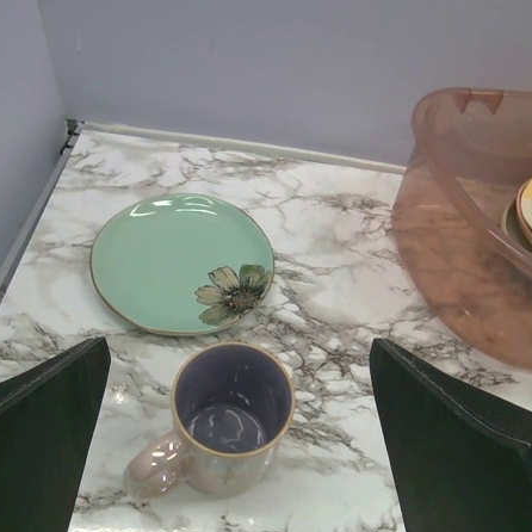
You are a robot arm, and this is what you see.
Input: Which way should the camera pan to bring the mint-green plate seen at (181, 263) to the middle of the frame: right or left?
(a) left
(b) right
Output: a
Input: Pulling the mint-green plate seen at (181, 263) toward the side edge of the photo it's closest to: right or left?
(a) right
(b) left
Output: b
